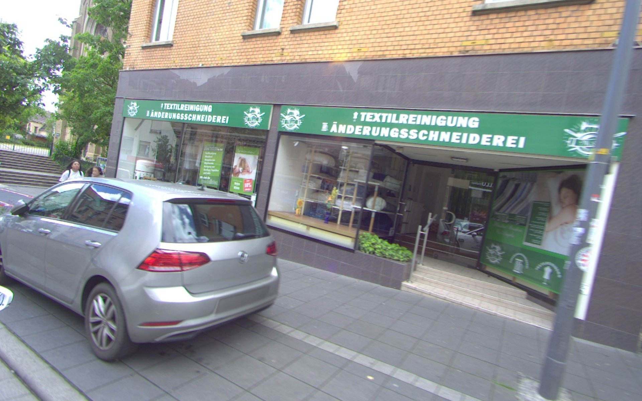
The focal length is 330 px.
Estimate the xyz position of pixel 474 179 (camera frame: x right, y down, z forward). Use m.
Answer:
(5.20, -1.00, 11.31)

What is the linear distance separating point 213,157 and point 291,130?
10.5ft

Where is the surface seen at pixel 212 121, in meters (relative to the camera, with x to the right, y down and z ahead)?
(-2.82, -2.17, 8.45)

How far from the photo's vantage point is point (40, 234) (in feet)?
10.7

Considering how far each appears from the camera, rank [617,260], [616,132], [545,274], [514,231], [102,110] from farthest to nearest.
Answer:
[102,110] > [514,231] > [545,274] > [617,260] > [616,132]

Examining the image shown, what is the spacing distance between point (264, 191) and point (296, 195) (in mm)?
1004

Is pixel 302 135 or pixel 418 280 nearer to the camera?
pixel 418 280

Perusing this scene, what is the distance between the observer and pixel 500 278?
6489 mm

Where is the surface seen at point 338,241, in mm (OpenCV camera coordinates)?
(317, 607, 6537)

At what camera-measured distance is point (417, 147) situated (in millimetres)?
5789

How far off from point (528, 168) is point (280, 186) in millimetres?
5082

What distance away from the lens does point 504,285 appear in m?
6.01

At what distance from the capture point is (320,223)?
278 inches

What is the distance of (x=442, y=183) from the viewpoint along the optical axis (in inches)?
512

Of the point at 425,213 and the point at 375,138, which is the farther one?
the point at 425,213

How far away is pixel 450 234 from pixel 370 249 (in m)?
6.40

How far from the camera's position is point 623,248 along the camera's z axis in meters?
4.33

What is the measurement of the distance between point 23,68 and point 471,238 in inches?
493

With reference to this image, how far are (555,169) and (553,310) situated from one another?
2.23m

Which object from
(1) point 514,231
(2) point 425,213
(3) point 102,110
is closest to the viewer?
(1) point 514,231

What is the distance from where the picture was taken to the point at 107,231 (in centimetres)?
286

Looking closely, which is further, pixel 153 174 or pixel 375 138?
pixel 153 174

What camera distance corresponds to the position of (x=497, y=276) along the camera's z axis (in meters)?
6.51
